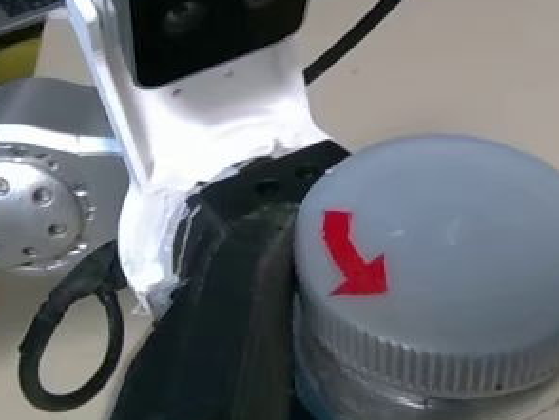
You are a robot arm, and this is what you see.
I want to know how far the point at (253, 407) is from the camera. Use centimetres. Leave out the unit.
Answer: 8.9
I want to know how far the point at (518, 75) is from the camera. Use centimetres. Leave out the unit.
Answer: 50.1
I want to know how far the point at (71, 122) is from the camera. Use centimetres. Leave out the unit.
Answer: 25.8
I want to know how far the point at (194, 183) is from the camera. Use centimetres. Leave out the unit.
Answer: 21.0
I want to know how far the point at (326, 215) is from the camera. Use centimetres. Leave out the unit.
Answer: 12.3
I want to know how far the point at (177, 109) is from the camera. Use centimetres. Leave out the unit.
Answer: 20.2
